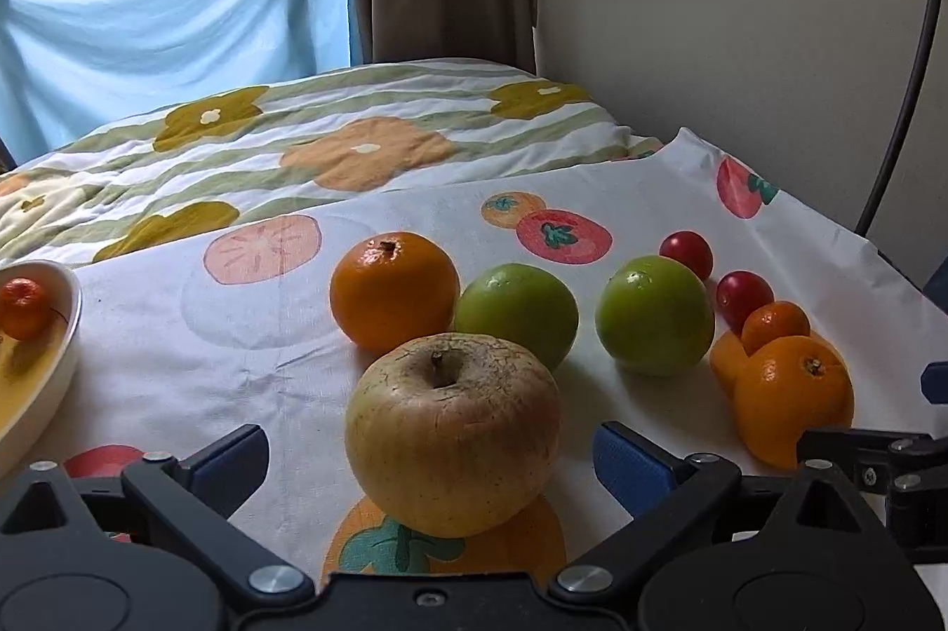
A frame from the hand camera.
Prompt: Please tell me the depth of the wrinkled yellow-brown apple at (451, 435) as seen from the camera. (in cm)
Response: 14

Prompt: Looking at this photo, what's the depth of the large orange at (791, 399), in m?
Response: 0.17

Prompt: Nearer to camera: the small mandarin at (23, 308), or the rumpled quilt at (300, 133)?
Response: small mandarin

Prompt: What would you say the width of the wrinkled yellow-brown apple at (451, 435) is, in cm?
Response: 6

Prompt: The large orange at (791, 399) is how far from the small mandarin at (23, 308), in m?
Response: 0.39

